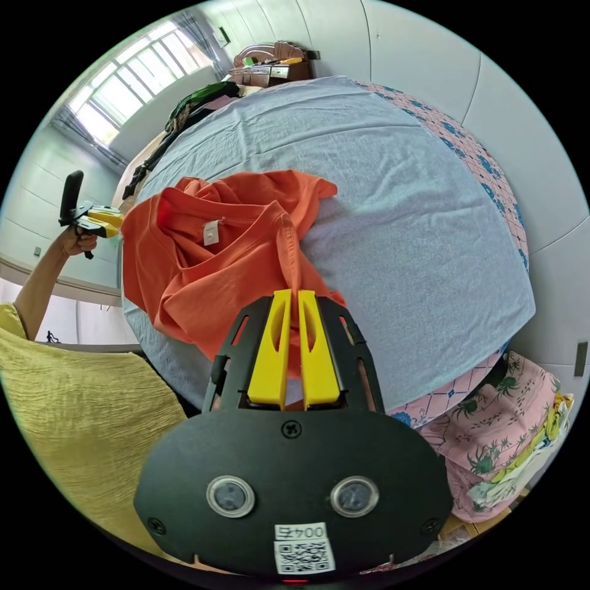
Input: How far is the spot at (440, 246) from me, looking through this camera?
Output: It's 21.0 centimeters away.
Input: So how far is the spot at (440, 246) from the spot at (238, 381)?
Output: They're about 31.7 centimeters apart.
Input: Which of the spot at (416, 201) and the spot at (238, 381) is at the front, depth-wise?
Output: Should be the spot at (238, 381).
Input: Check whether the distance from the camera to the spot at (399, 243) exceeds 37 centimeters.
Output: no
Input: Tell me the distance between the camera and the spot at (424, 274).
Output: I'd estimate 21.1 centimeters.
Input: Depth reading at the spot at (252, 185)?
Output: It's about 25.0 centimeters away.
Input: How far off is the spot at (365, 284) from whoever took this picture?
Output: Roughly 22.7 centimeters from the viewpoint.
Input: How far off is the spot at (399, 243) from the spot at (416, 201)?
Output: That's roughly 9.8 centimeters.
